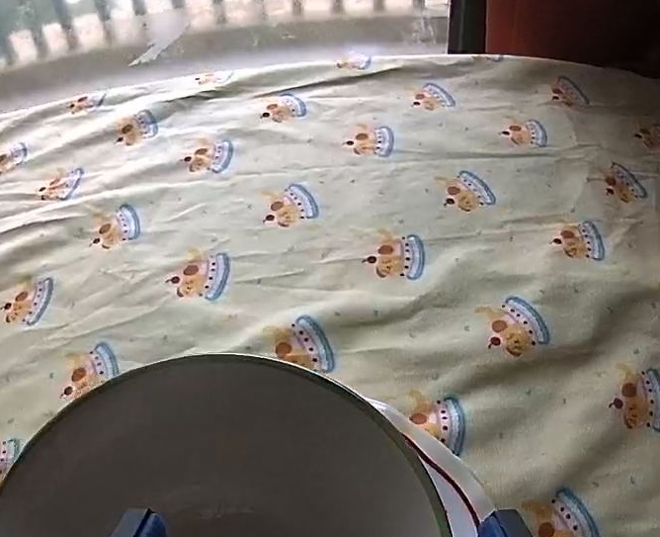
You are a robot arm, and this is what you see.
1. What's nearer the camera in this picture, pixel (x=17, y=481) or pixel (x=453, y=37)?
pixel (x=17, y=481)
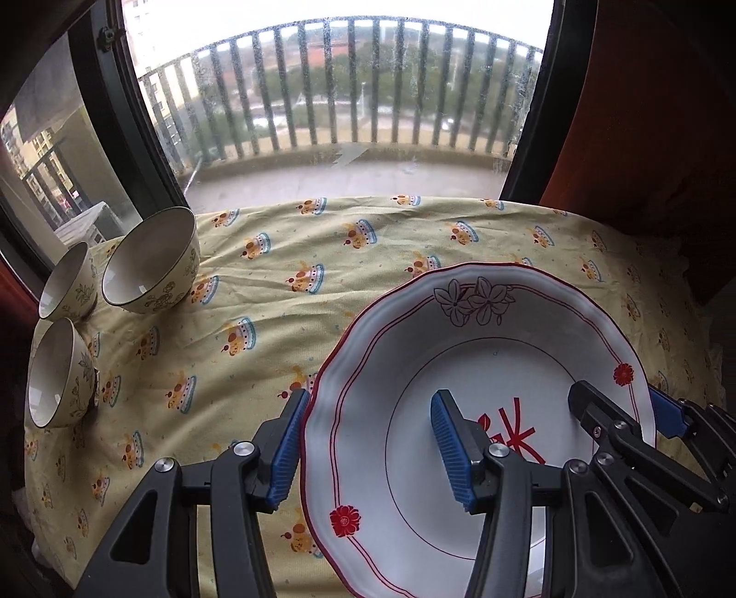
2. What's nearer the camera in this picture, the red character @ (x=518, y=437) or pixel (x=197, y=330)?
the red character @ (x=518, y=437)
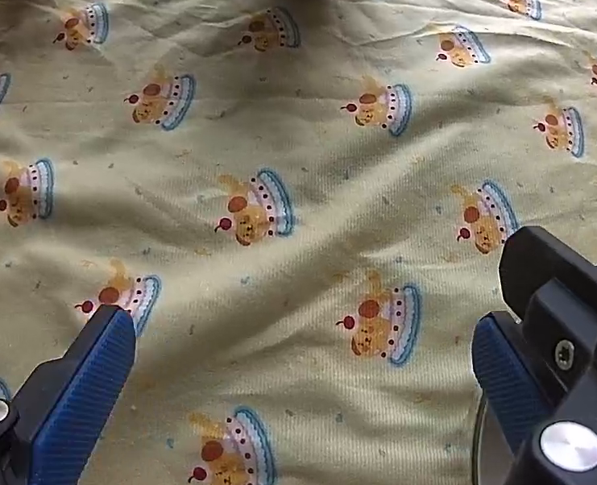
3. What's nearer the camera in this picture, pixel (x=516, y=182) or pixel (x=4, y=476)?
pixel (x=4, y=476)
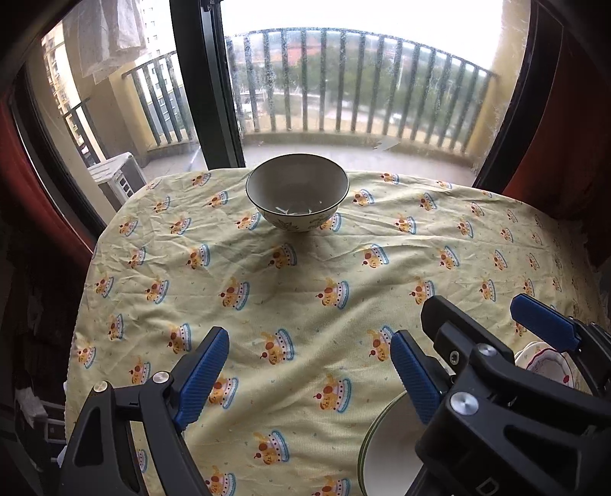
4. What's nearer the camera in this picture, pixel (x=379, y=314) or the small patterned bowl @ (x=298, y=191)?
pixel (x=379, y=314)
